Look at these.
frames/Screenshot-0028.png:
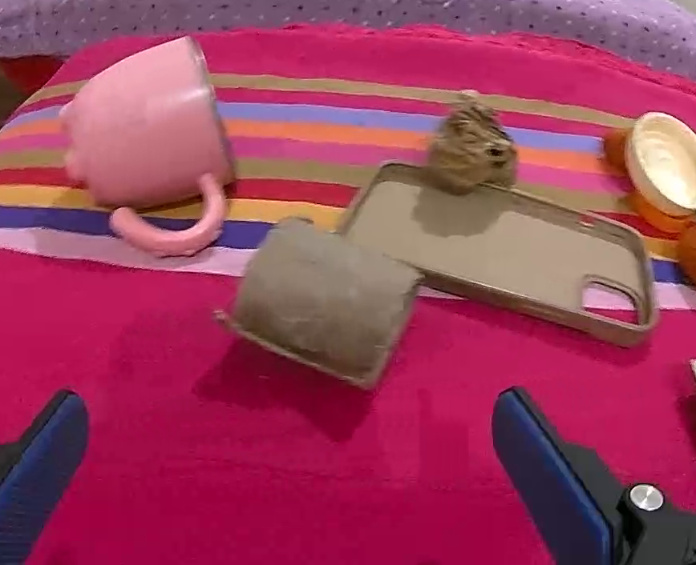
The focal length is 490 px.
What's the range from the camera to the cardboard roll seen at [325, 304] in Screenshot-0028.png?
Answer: Approx. 161 millimeters
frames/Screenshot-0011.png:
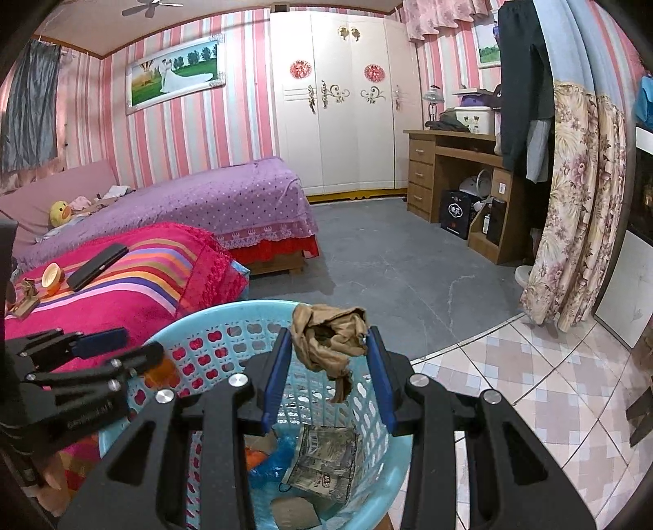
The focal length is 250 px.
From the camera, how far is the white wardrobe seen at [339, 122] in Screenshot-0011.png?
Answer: Approx. 2165 millimeters
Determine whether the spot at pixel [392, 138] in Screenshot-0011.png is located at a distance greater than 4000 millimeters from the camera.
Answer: No
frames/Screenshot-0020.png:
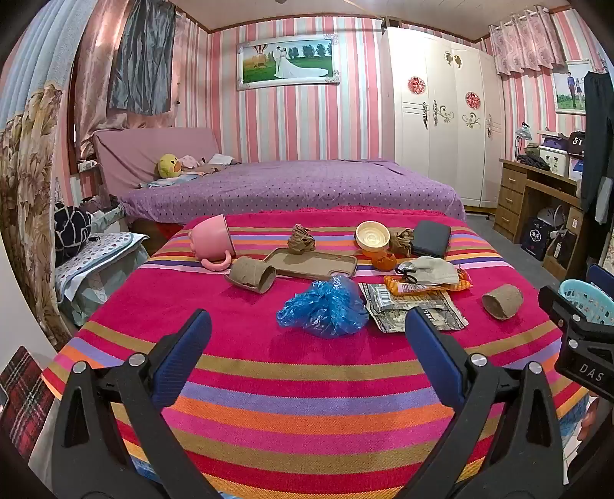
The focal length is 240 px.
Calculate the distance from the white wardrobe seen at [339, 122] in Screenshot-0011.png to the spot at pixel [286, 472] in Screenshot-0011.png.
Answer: Approx. 2558 millimeters
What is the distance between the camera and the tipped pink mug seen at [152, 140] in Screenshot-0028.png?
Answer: Approx. 192 millimeters
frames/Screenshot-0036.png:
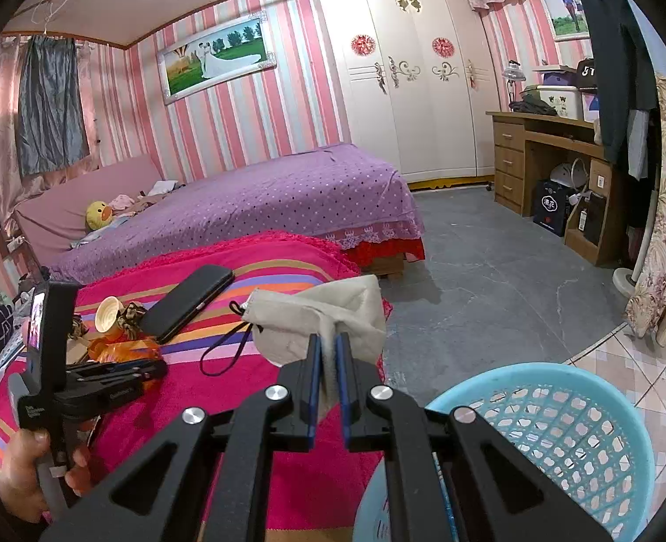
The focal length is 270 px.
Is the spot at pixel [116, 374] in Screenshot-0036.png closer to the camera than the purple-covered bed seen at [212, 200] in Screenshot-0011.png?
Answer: Yes
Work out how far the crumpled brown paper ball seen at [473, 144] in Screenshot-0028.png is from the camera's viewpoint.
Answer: Approx. 220 millimeters
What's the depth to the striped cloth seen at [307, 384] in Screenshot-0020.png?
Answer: Approx. 187 millimeters
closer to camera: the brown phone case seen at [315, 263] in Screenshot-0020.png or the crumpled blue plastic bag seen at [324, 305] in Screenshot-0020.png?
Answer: The crumpled blue plastic bag
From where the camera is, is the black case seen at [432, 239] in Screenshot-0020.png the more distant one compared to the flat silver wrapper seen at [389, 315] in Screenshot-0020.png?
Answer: Yes
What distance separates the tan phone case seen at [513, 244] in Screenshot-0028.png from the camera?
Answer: Approx. 225 millimeters
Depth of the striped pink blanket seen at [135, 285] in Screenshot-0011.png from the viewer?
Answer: Approx. 291 millimeters
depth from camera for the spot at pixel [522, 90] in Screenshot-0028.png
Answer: Approx. 320 millimeters
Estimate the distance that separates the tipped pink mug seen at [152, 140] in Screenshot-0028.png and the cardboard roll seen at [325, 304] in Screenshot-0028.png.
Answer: Approx. 105 millimeters
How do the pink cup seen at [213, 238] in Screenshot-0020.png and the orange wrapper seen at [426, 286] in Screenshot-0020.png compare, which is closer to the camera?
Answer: The orange wrapper
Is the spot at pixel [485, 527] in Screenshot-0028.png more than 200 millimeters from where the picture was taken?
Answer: No
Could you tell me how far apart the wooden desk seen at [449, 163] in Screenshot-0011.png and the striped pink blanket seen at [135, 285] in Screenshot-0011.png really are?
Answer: Approx. 1977 millimeters
